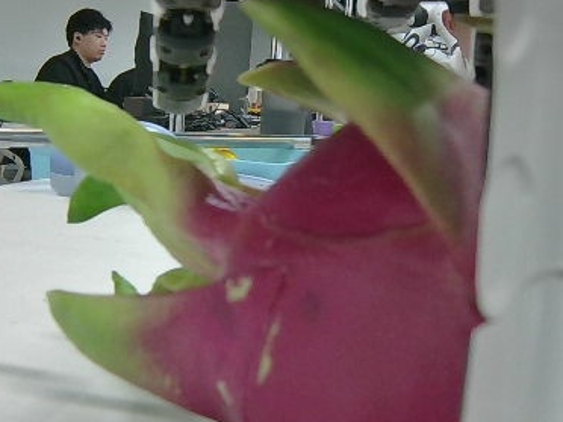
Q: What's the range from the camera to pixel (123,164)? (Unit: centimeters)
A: 15.8
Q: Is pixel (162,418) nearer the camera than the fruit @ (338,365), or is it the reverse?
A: fruit @ (338,365)
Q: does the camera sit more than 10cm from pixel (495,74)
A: No.
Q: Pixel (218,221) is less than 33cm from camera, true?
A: Yes.
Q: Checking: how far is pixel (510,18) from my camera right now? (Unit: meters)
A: 0.068
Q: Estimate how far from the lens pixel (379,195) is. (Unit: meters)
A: 0.106
